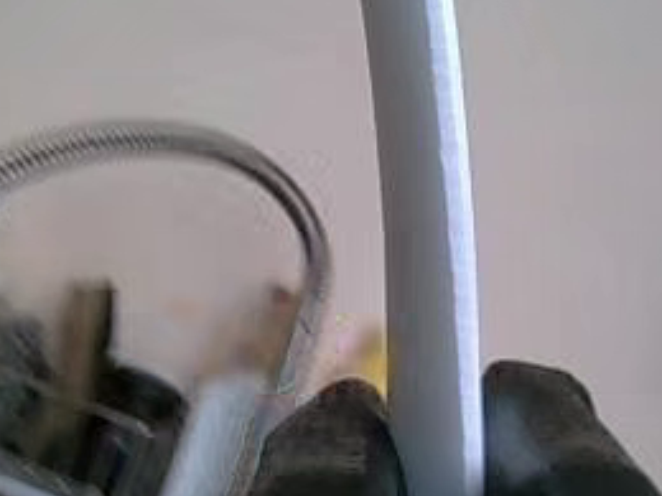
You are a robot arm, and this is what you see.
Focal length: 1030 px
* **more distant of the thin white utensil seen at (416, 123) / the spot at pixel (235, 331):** the spot at pixel (235, 331)
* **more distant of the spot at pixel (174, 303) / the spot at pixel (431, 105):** the spot at pixel (174, 303)
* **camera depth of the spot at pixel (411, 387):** 8.1 centimeters
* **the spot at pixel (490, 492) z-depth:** 7.6 centimeters
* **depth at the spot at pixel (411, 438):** 8.0 centimeters
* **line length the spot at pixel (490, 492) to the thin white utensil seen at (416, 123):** 3.0 centimeters
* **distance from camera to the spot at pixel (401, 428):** 8.1 centimeters
